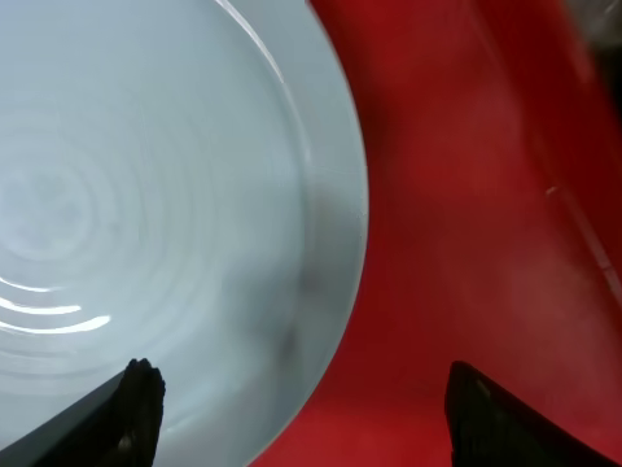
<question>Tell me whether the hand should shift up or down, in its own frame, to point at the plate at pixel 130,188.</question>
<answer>up</answer>
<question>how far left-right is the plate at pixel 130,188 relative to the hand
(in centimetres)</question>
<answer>left 5.1 centimetres</answer>
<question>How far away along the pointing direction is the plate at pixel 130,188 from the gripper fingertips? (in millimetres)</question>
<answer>47 millimetres</answer>
